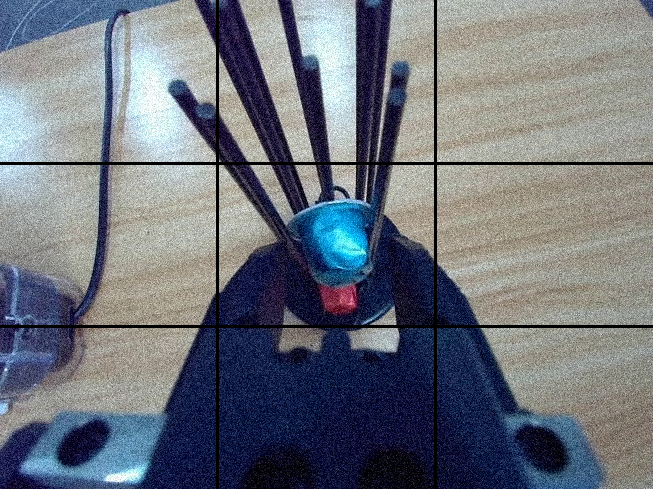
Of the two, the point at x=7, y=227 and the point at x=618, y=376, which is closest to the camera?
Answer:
The point at x=618, y=376.
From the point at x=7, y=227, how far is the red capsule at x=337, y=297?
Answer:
330 mm.
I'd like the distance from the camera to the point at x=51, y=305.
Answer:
224 mm.
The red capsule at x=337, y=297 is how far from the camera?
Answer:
204 mm.
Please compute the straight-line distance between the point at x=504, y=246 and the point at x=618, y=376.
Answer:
125 mm.
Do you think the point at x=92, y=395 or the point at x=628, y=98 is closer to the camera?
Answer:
The point at x=92, y=395.
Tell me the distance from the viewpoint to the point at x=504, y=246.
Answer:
250 mm.
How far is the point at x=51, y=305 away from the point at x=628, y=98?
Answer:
536 mm.
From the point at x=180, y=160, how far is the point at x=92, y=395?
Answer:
213 mm.
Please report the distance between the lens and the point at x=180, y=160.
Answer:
289 mm.
